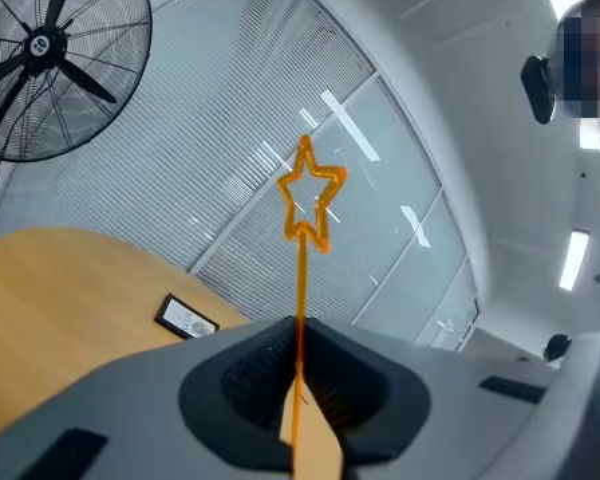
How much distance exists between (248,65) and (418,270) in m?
1.801

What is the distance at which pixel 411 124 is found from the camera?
46.74 inches

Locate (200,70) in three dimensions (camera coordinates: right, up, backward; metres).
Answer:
(-0.445, 0.753, -0.671)

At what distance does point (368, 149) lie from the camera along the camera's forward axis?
1.108m

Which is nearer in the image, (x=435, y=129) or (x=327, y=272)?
(x=327, y=272)

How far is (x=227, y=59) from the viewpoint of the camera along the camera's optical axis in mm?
702

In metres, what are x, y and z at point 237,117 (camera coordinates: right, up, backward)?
(-0.281, 0.554, -0.798)

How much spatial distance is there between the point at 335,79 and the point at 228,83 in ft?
1.951

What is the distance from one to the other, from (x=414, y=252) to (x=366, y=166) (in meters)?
0.801

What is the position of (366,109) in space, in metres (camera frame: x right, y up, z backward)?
(0.404, 0.779, -1.046)

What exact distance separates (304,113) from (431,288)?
71.13 inches

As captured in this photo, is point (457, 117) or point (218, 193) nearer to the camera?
point (218, 193)

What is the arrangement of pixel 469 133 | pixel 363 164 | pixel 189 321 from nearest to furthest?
1. pixel 189 321
2. pixel 363 164
3. pixel 469 133

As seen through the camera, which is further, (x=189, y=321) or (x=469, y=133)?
(x=469, y=133)

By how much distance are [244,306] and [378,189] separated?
103.1cm

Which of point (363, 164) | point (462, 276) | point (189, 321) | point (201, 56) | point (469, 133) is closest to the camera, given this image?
point (189, 321)

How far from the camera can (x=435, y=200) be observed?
4.774 ft

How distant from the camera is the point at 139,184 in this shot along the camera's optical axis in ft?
2.286

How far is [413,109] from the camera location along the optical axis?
1.188 meters

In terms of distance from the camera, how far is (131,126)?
2.041 feet

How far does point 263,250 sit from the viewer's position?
98.7cm

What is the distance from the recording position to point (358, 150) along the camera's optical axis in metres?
1.080

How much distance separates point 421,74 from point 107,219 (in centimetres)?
220.7
